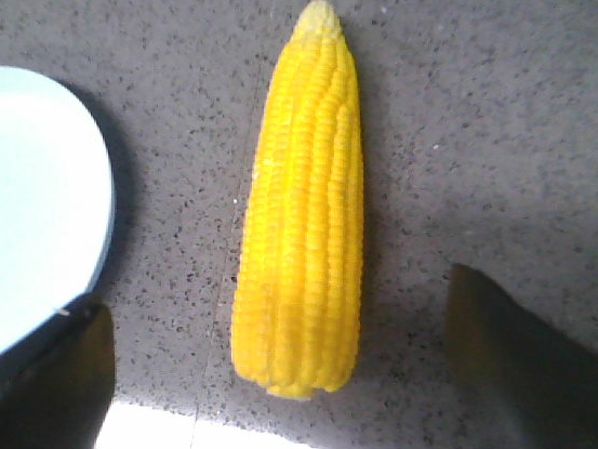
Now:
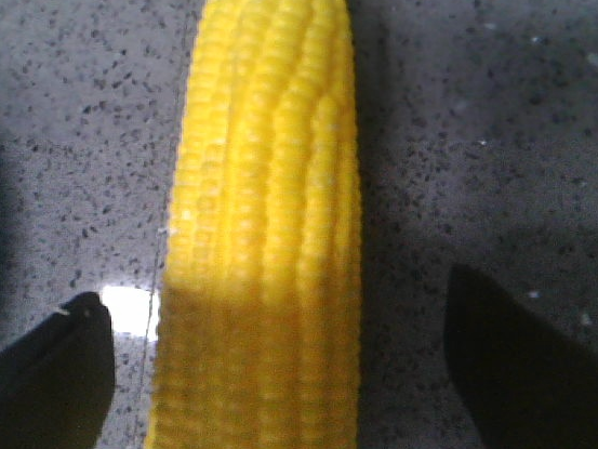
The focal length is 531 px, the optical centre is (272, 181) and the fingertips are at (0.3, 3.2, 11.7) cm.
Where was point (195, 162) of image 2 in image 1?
[272, 136]
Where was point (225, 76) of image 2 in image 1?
[290, 92]
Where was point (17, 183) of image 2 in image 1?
[143, 174]
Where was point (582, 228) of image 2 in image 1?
[496, 194]
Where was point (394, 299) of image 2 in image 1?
[383, 238]
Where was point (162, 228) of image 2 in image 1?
[236, 199]
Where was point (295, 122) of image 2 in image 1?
[328, 114]
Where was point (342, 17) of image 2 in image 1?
[352, 70]
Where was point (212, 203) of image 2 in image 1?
[282, 152]
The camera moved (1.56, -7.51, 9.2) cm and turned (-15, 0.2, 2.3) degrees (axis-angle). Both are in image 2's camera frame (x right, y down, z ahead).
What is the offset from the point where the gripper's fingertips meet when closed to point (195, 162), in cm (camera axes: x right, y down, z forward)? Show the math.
In image 1: (272, 136)
Lens distortion: small
With the camera's turn undone = (272, 136) rotated by (15, -0.2, -2.3) degrees = (265, -11)
Disparity in y = -11 - 162 = -173 px
Pixels from centre = -11 - 181 = -192 px
Depth = (focal length × move down - pixels from centre × move ahead) / disparity = (531 × (-7.51) - (-192) × 9.2) / (-173) = (-3987.81 - (-1766.4)) / (-173) = -2221.41 / (-173) = 12.8 cm
Right of the camera = (x - centre x) × depth / focal length = (195 - 272) × 12.8 / 531 = -1.9 cm
Down from the camera = (y - centre y) × depth / focal length = (162 - 181) × 12.8 / 531 = -0.5 cm
Offset = (right, down, depth) - fingertips = (-1.9, -0.5, 12.8) - (0.3, 3.2, 11.7) = (-2.2, -3.7, 1.1) cm
Between the fingers? no
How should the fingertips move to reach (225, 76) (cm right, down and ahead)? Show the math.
In image 1: (290, 92)
Lens distortion: small
With the camera's turn undone = (290, 92) rotated by (15, -0.2, -2.3) degrees = (283, -62)
Disparity in y = -62 - 76 = -138 px
Pixels from centre = -62 - 181 = -243 px
Depth = (focal length × move down - pixels from centre × move ahead) / disparity = (531 × (-7.51) - (-243) × 9.2) / (-138) = (-3987.81 - (-2235.6)) / (-138) = -1752.21 / (-138) = 12.7 cm
Right of the camera = (x - centre x) × depth / focal length = (225 - 272) × 12.7 / 531 = -1.1 cm
Down from the camera = (y - centre y) × depth / focal length = (76 - 181) × 12.7 / 531 = -2.5 cm
Offset = (right, down, depth) - fingertips = (-1.1, -2.5, 12.7) - (0.3, 3.2, 11.7) = (-1.4, -5.7, 1.0) cm
Between the fingers? no
